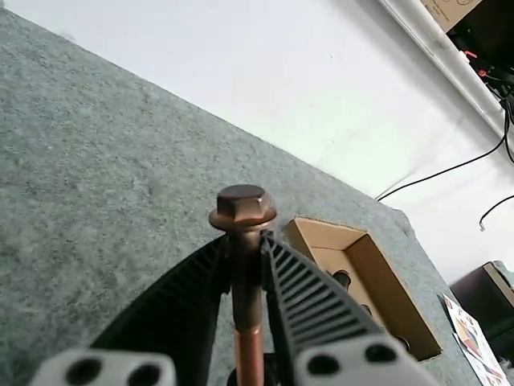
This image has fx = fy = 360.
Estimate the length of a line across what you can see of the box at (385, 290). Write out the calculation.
Actual size ≈ 18.3 cm
Edges: (305, 218), (432, 332)
Size in pixels = sqrt((432 - 305)^2 + (332 - 218)^2) = 171 px
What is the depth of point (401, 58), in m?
0.517
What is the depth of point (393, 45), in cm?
49.9
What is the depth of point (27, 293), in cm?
19.1
